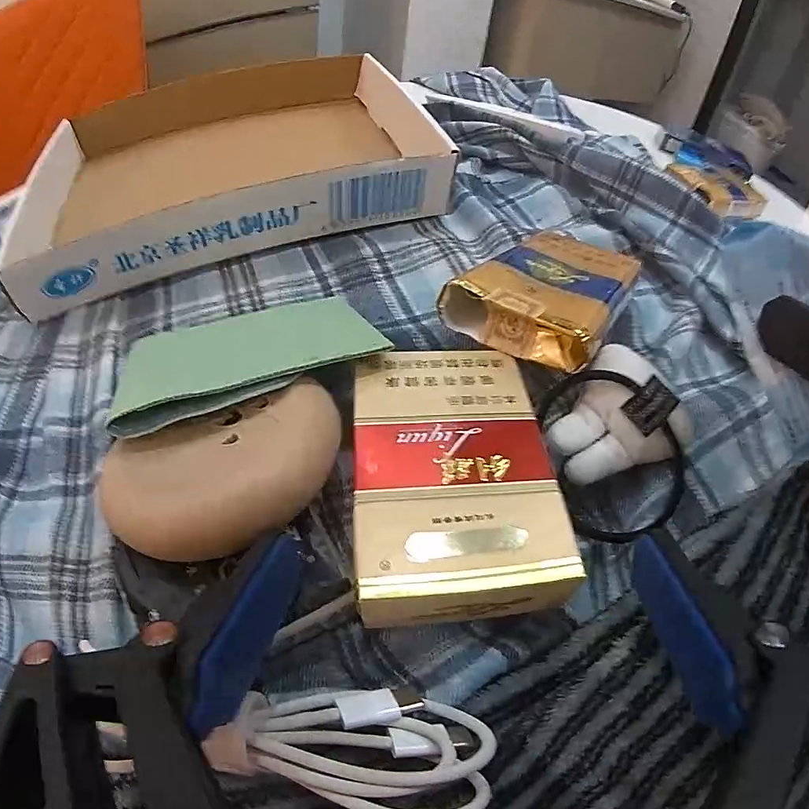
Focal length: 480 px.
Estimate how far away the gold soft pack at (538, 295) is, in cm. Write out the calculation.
Actual span ≈ 5.6 cm
Edge pixels: (466, 272), (610, 319)
Apparent span = sqrt((610 - 466)^2 + (319 - 272)^2) = 151 px
Distance = focal length * actual span / apparent span = 480 * 5.6 / 151 = 17.8 cm
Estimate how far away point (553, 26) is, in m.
1.060
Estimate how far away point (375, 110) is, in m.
0.298
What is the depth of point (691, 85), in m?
1.458
